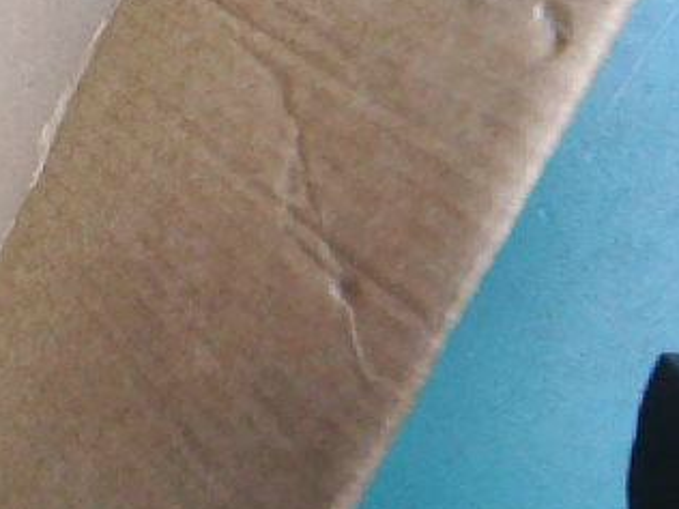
The depth of the point at [589, 99] is 239 mm.
The depth of the point at [555, 157] is 242 mm.
The depth of the point at [411, 447] is 257 mm.
The depth of the point at [551, 321] is 249 mm.
The depth of the point at [619, 295] is 247 mm.
The depth of the point at [639, 447] is 127 mm.
